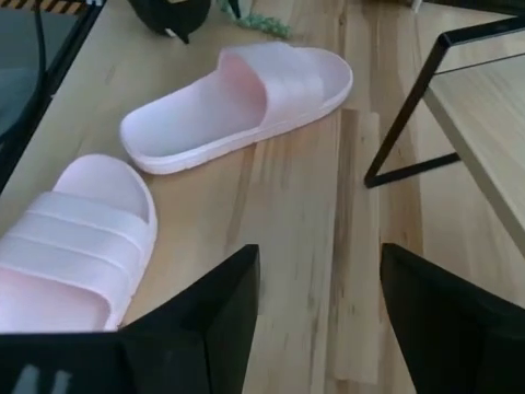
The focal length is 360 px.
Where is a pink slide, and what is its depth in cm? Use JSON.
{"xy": [278, 85], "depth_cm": 33.7}
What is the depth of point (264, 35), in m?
0.453
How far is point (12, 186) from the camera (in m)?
0.335
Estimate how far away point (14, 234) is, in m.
0.256
